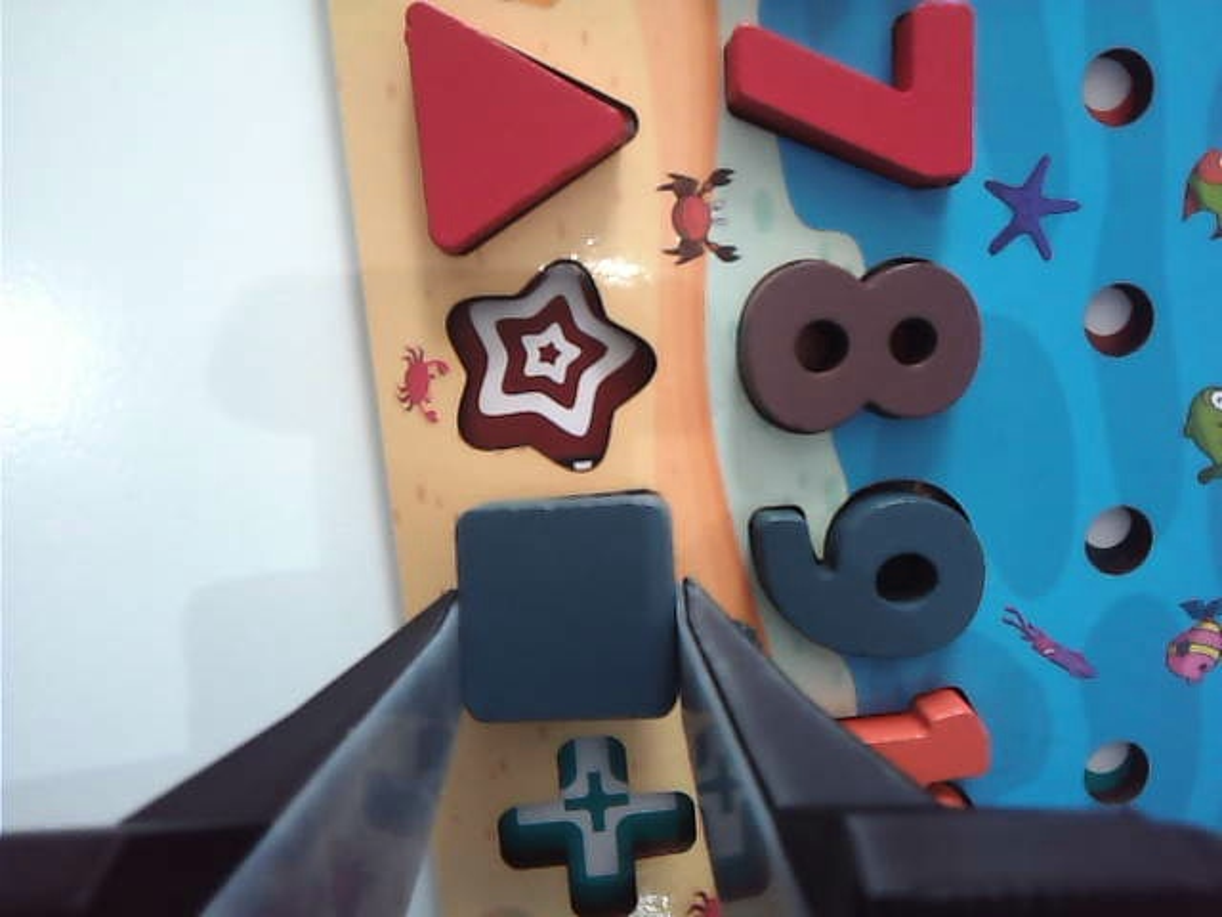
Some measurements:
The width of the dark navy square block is 3 cm.
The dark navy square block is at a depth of 12 cm.
